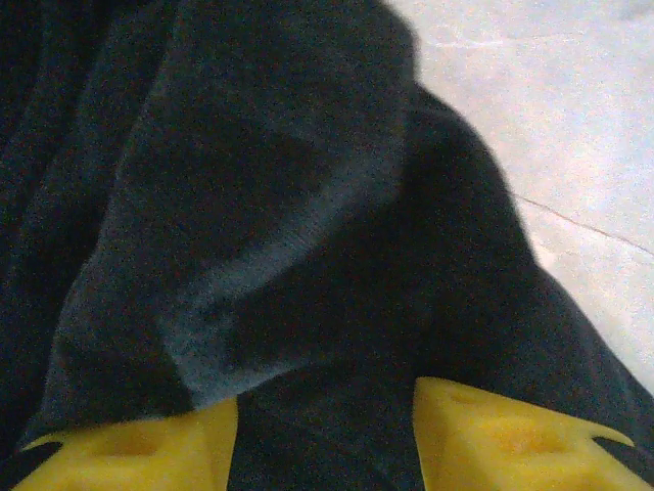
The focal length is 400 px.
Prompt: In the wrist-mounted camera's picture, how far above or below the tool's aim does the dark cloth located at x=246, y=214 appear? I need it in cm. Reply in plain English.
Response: That's 4.5cm up, gripper frame.

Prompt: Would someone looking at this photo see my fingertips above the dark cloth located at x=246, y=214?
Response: No.

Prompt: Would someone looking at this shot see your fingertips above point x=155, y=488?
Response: Yes.

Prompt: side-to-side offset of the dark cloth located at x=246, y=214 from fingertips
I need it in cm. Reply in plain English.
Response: 1.4cm left, more or less.

